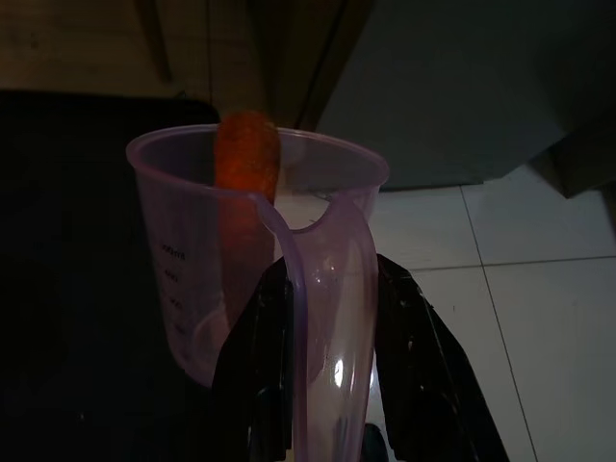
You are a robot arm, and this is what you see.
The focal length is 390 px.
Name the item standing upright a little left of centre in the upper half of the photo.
It is an orange carrot.

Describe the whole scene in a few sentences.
In a dim room, dark gripper fingers are at the handle of a see-through purple measuring cup that has an orange carrot standing in it. A dark surface fills the left side, and pale floor tiles show on the right. A large grey shape stands in the background at the upper right.

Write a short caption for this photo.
A dark gripper holds a translucent purple measuring cup with a carrot inside, in a dimly lit room.

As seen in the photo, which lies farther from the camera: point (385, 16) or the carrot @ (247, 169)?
Point (385, 16)

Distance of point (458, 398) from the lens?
6.4 cm

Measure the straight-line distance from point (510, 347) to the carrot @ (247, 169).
84.9 cm

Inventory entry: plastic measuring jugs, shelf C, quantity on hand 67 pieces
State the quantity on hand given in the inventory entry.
67 pieces

